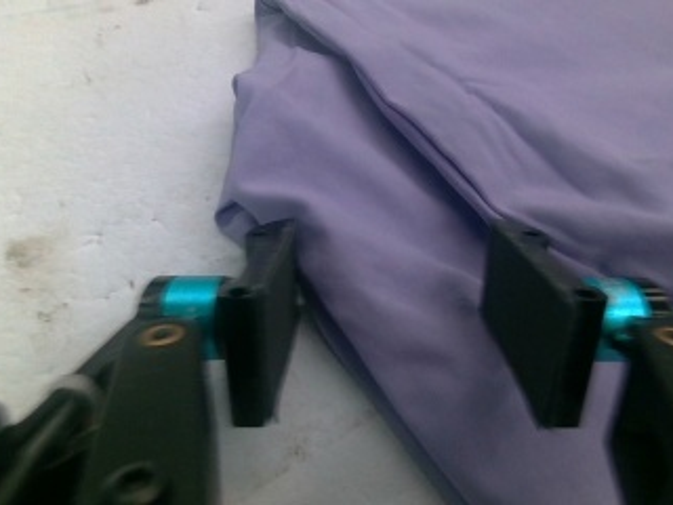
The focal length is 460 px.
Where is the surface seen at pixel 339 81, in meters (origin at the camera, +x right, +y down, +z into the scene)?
(0.001, -0.044, 0.118)

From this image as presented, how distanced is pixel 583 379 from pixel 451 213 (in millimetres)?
45

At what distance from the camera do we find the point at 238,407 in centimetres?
7.3

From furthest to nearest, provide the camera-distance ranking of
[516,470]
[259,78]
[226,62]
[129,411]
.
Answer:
[226,62], [259,78], [516,470], [129,411]

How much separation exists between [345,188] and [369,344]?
3.3 centimetres

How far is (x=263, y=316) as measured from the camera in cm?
7.0

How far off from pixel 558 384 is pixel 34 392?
99 millimetres

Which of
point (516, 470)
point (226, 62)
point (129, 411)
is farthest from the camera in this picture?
point (226, 62)

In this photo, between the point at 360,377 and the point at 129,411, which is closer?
the point at 129,411

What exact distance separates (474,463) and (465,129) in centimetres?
7.5

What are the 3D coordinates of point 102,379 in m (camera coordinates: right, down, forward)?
(-0.034, 0.018, 0.067)

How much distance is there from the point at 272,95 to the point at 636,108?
0.115 meters

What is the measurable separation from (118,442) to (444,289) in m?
0.064

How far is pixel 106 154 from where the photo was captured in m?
0.125

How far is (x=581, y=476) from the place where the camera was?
8.1 centimetres

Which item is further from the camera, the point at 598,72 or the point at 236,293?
the point at 598,72

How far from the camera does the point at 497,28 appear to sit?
0.490ft

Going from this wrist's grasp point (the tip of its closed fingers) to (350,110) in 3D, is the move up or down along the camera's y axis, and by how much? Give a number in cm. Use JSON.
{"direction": "up", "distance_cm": 4.2}

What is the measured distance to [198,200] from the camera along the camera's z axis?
0.121 m

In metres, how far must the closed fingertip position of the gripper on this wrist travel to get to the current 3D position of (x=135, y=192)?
0.070

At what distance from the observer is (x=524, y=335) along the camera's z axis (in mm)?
77

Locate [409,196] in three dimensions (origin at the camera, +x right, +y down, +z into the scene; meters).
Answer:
(0.016, -0.012, 0.100)

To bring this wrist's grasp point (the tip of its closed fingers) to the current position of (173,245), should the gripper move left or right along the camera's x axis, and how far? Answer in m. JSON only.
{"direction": "left", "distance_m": 0.054}

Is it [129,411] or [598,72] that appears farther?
[598,72]

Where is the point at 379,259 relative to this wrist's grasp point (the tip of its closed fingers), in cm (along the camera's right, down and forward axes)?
(-0.5, -0.6, -2.1)

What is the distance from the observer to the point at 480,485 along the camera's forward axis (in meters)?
0.079

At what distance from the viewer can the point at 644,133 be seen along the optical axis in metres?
0.131
